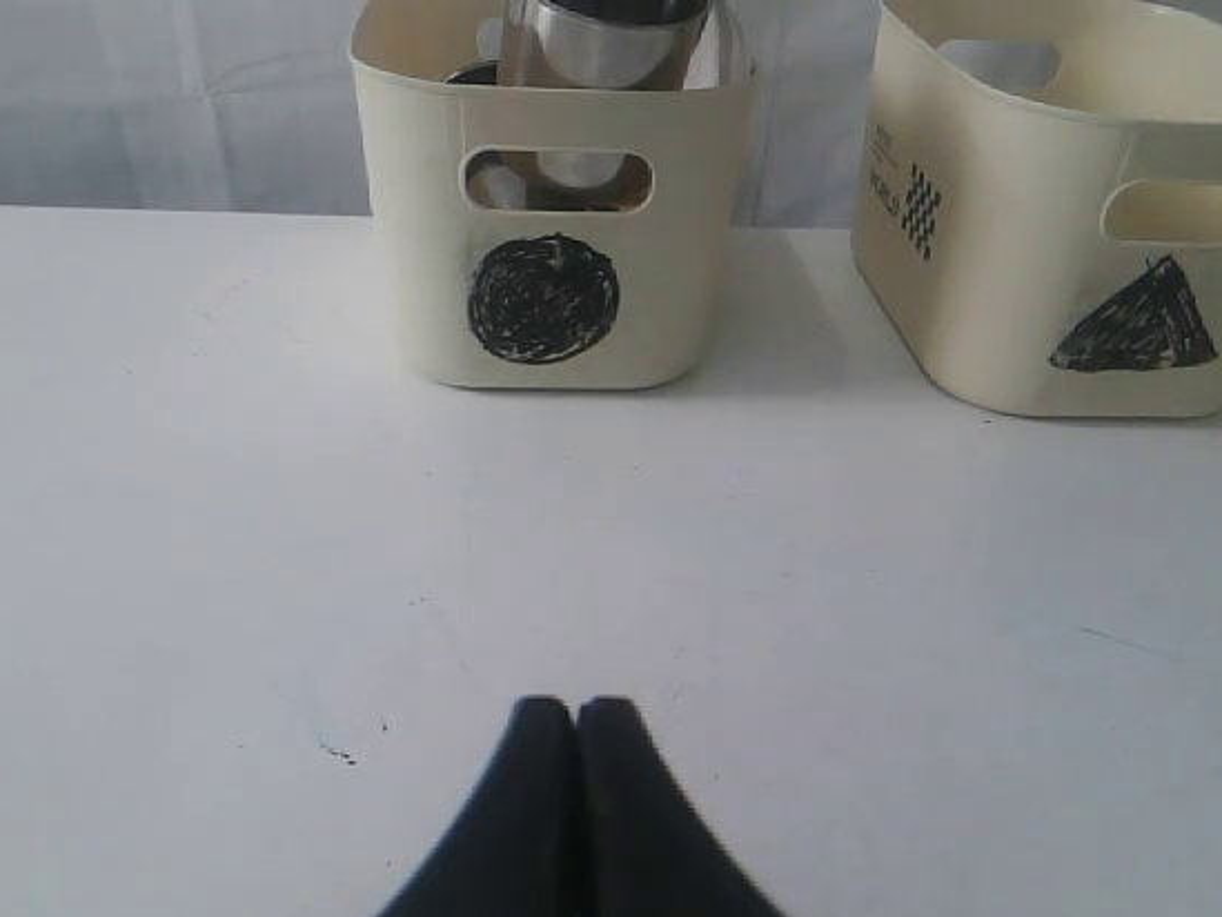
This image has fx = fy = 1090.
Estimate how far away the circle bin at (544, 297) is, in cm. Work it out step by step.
Real span: about 15.7 cm
Edges: (372, 194), (735, 194)
Span in the image = 735 - 372 = 363 px
Depth = focal length * real span / span in the image = 1090 * 15.7 / 363 = 47.1 cm
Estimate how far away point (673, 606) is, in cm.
39.6
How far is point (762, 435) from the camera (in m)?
0.50
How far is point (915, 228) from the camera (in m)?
0.54
